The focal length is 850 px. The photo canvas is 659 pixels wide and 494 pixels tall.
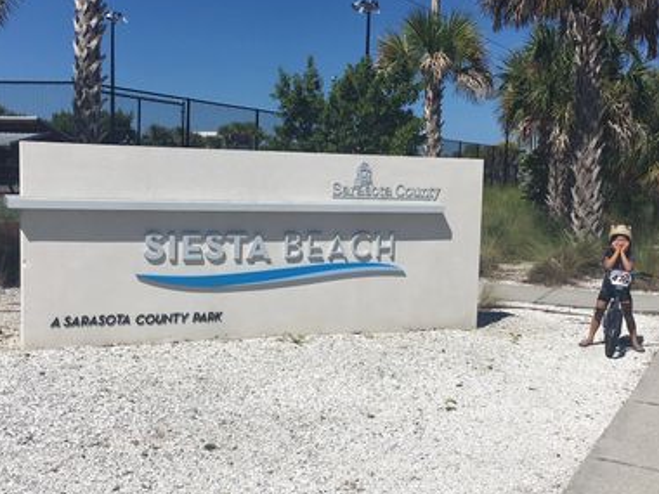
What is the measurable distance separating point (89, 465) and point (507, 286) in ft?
30.6

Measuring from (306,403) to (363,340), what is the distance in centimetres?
218

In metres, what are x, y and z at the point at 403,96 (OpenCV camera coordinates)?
(1.74, -3.56, 20.08)

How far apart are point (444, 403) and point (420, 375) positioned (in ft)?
2.51

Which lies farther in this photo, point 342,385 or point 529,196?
point 529,196

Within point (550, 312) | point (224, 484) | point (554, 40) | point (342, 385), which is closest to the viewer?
point (224, 484)

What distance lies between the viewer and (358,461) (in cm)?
525

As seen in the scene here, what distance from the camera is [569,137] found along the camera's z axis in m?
18.8

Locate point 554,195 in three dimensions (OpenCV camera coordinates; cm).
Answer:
(528, -122, 1988)

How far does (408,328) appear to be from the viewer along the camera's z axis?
357 inches

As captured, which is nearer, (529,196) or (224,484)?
(224,484)

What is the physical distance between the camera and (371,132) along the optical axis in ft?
65.3

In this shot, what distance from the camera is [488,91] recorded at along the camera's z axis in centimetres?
2148

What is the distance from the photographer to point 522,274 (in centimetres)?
1459

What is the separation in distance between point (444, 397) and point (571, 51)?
1306 centimetres

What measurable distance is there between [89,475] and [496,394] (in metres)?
3.45

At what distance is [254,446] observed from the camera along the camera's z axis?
5.41 meters

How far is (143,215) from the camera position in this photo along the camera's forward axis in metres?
7.62

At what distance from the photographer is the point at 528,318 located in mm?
10515

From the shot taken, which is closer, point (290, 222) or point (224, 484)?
point (224, 484)

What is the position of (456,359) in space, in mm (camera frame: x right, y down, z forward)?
(1201, 1061, 7962)

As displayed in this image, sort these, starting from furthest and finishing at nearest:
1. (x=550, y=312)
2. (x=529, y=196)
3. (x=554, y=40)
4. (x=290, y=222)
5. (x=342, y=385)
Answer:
(x=529, y=196), (x=554, y=40), (x=550, y=312), (x=290, y=222), (x=342, y=385)

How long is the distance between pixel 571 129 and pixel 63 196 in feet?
44.9
